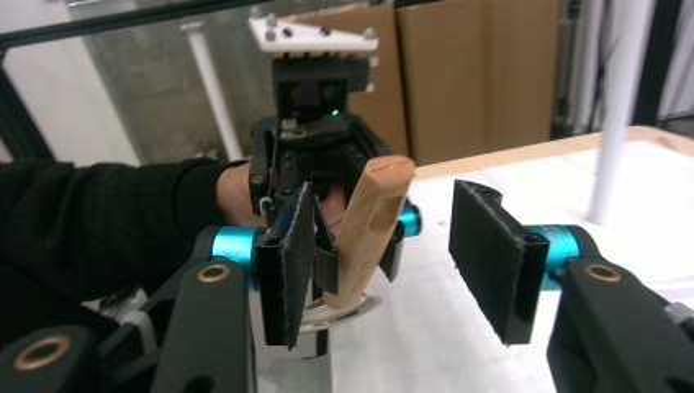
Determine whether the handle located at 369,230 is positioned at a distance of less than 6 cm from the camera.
No.

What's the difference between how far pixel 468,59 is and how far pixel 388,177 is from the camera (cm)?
151.2

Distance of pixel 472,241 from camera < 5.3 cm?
No.

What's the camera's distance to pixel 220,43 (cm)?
190.9

